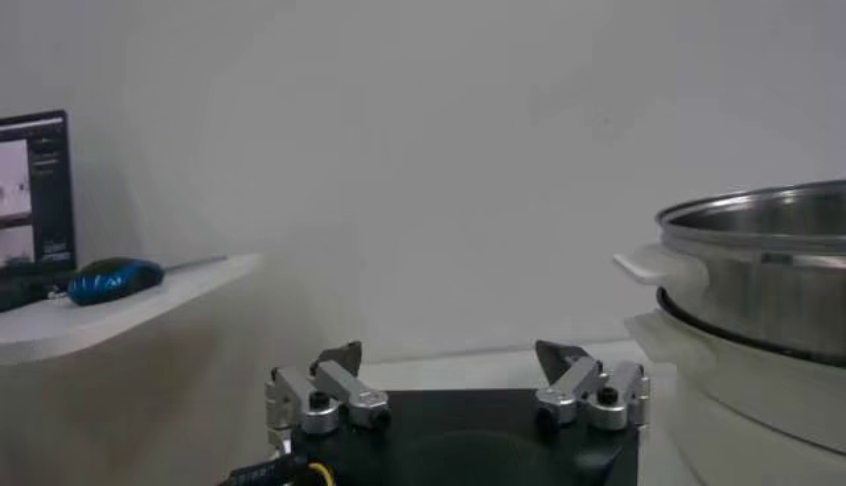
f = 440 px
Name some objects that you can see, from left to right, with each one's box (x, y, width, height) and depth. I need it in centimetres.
white shelf: [0, 255, 260, 109]; 33.1 cm
black laptop: [0, 111, 77, 199]; 62.7 cm
blue computer mouse: [67, 258, 97, 48]; 41.2 cm
white shelf: [360, 341, 339, 145]; 38.6 cm
silver steamer pot: [615, 181, 231, 185]; 25.9 cm
white pot: [625, 310, 221, 143]; 25.1 cm

